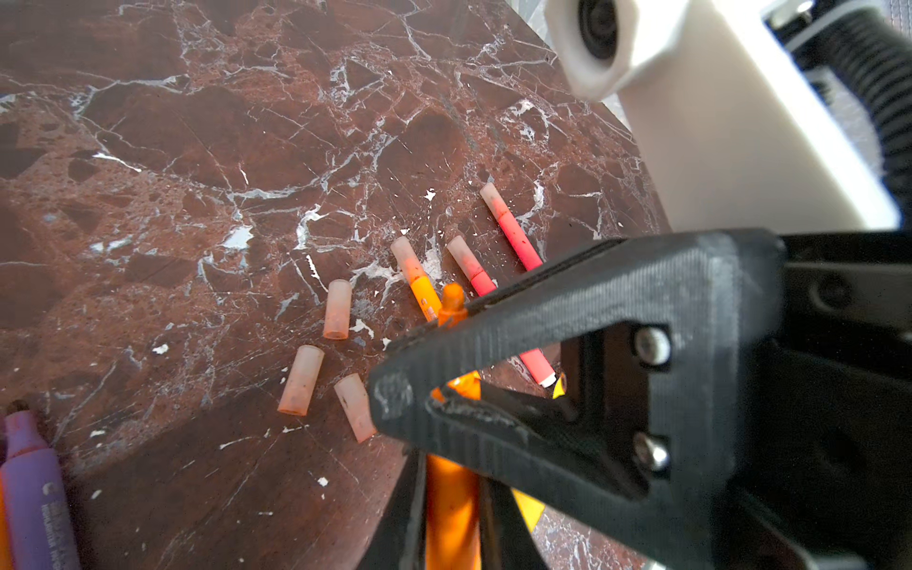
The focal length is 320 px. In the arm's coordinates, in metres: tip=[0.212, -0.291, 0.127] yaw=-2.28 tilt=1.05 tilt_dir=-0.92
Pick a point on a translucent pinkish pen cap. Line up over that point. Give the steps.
Translucent pinkish pen cap: pixel (305, 369)
Spot straight below the gripper: (452, 468)
Offset right in the image ≈ -0.054 m
Offset up in the image ≈ 0.054 m
Image right, in the arm's axes = (cos(yaw), sin(yaw)) = (cos(-2.28), sin(-2.28)) = (-0.651, -0.759)
Image up, in the arm's axes = (-sin(yaw), cos(yaw)) = (0.759, -0.651)
Move = offset right · image right + offset up · image up = -0.054 · (-0.651, -0.759) + 0.054 · (0.759, -0.651) = (0.076, 0.006) m
Target = tip + move = (0.212, -0.291) + (0.076, 0.006) = (0.288, -0.285) m
Distance to move = √(0.076² + 0.006²) = 0.076 m
Already lined up (within 0.02 m)? 0.076 ≥ 0.02, so no
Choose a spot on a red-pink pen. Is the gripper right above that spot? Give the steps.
Red-pink pen: pixel (539, 373)
Spot straight below the gripper: (452, 468)
Offset right in the image ≈ 0.109 m
Offset up in the image ≈ 0.068 m
Image right, in the arm's axes = (cos(yaw), sin(yaw)) = (cos(-2.28), sin(-2.28)) = (-0.651, -0.759)
Image up, in the arm's axes = (-sin(yaw), cos(yaw)) = (0.759, -0.651)
Move = offset right · image right + offset up · image up = 0.109 · (-0.651, -0.759) + 0.068 · (0.759, -0.651) = (-0.019, -0.127) m
Target = tip + move = (0.212, -0.291) + (-0.019, -0.127) = (0.193, -0.418) m
Distance to move = √((-0.019)² + (-0.127)²) = 0.128 m
Lined up (within 0.02 m)? 0.128 ≥ 0.02, so no
